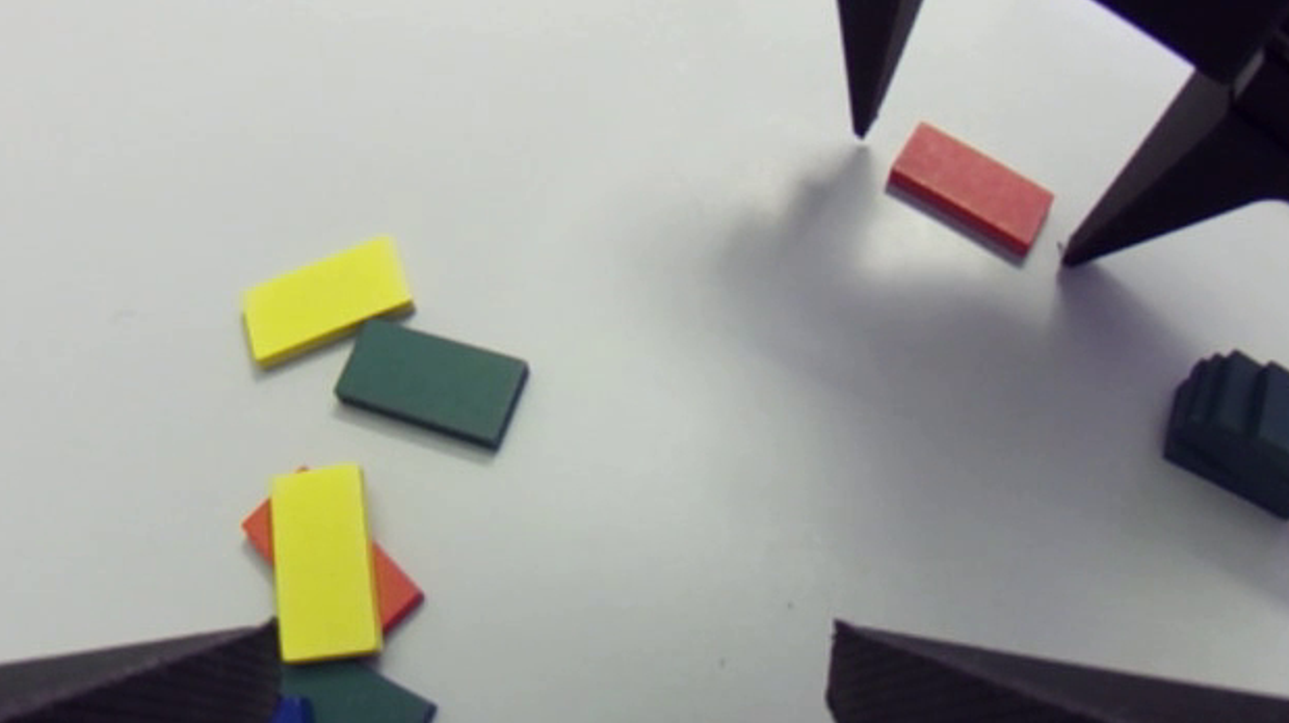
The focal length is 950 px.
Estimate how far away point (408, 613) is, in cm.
19.9
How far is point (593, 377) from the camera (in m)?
0.218
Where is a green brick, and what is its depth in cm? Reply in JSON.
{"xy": [416, 377], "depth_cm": 21.8}
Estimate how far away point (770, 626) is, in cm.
19.1
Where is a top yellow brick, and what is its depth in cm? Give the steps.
Position in the image: (344, 289)
Edges: (248, 331), (401, 270)
Size in the image = √((401 - 248)² + (331 - 270)²) = 165 px
Actual size ≈ 4.1 cm
Distance from the camera = focal length · actual size / size in the image = 950 · 4.1 / 165 = 23.6 cm
